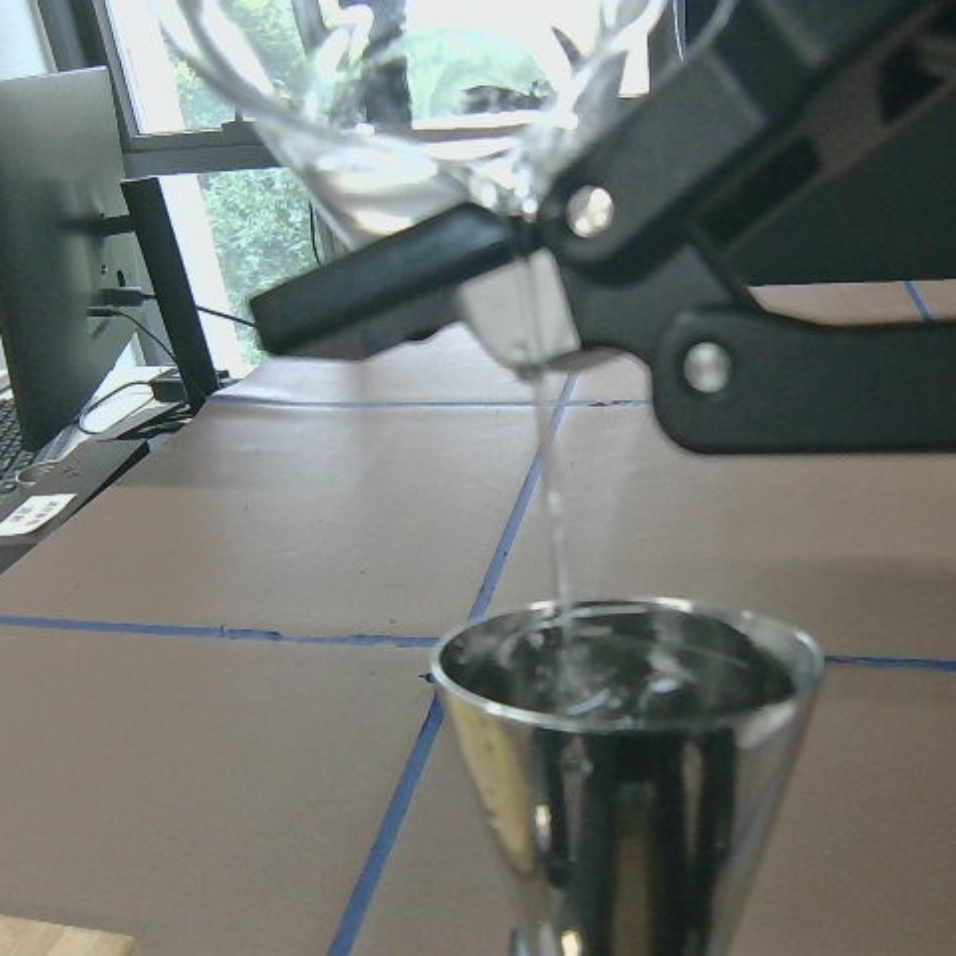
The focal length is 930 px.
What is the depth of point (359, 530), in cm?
75.5
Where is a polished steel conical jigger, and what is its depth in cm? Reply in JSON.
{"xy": [618, 851], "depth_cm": 23.1}
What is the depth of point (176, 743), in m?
0.545
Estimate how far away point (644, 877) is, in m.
0.234
